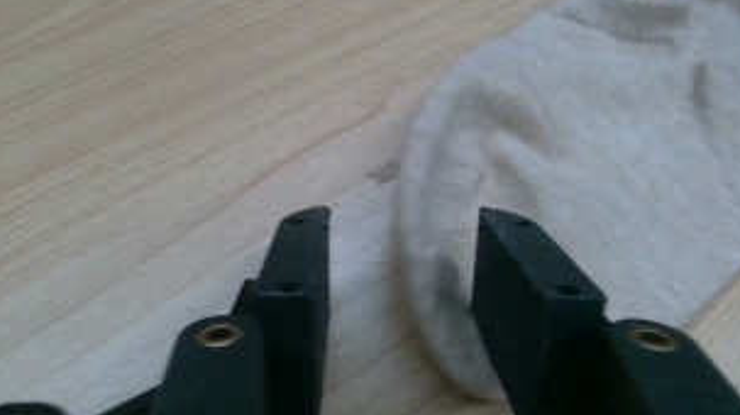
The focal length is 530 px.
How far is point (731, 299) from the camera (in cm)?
11.9
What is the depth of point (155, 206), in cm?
12.5
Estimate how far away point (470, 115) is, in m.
0.123
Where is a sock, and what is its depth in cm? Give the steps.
Location: (648, 123)
Edges: (533, 19), (718, 292)
Span in pixels = √((718 − 533)² + (292 − 19)²) = 330 px
True span ≈ 9.1 cm
Depth = focal length × true span ÷ span in pixels = 530 × 9.1 ÷ 330 = 14.6 cm
